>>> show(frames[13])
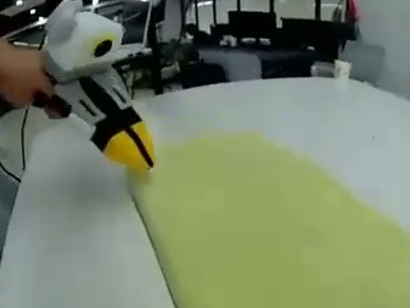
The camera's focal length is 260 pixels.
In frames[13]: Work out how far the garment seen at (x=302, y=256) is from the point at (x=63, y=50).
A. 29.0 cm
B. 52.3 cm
A. 29.0 cm
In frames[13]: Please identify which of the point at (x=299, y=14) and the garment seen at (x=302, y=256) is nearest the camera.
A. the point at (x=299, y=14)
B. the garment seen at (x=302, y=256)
B. the garment seen at (x=302, y=256)
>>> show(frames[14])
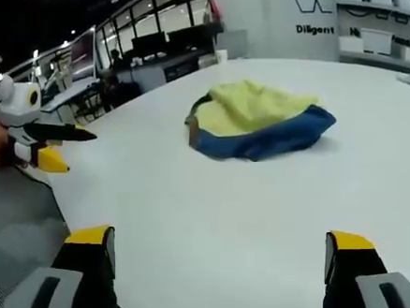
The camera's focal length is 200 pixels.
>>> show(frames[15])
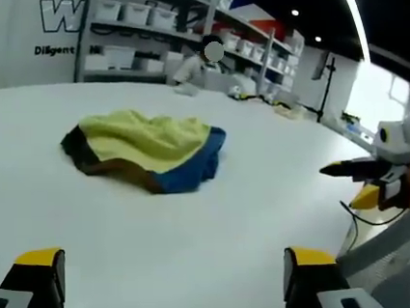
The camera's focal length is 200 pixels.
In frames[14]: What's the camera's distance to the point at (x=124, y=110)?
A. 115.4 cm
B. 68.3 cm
B. 68.3 cm
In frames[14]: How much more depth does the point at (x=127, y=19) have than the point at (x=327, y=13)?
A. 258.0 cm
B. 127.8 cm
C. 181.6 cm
A. 258.0 cm
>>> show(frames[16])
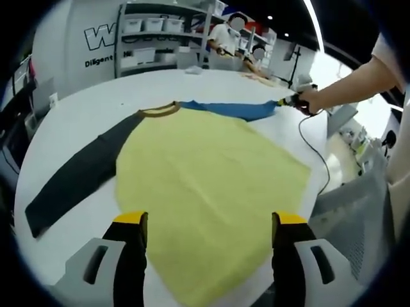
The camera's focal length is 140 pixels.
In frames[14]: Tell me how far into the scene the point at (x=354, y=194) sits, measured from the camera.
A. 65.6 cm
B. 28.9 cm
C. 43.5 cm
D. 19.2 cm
D. 19.2 cm
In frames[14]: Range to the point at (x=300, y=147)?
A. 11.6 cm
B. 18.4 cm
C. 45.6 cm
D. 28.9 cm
D. 28.9 cm
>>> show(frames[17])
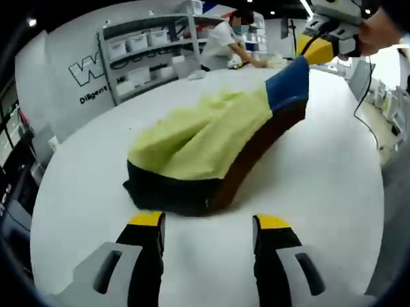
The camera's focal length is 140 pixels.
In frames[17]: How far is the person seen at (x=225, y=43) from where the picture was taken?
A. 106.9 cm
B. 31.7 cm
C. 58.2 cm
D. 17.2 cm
A. 106.9 cm
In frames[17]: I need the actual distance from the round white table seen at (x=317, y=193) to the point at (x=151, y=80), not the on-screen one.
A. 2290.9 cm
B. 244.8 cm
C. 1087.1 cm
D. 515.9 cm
B. 244.8 cm
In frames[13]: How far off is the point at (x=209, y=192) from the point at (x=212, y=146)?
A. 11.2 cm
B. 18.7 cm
A. 11.2 cm
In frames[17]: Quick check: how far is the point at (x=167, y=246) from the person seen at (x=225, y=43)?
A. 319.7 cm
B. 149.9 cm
B. 149.9 cm
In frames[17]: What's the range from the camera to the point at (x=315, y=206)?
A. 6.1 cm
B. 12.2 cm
B. 12.2 cm
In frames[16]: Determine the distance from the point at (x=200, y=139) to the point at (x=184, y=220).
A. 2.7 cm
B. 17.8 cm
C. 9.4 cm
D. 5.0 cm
B. 17.8 cm
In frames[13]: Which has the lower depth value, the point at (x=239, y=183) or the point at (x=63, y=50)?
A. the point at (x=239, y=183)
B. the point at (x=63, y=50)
B. the point at (x=63, y=50)
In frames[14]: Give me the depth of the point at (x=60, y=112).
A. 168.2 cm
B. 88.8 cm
B. 88.8 cm
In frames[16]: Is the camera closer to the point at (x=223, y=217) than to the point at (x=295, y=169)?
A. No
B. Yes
B. Yes
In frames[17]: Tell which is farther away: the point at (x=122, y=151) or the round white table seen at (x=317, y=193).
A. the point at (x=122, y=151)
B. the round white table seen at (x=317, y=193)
A. the point at (x=122, y=151)
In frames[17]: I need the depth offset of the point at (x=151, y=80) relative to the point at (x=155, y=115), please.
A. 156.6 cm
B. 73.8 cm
A. 156.6 cm
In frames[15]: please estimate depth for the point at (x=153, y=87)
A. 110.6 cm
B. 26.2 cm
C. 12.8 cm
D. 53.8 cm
A. 110.6 cm
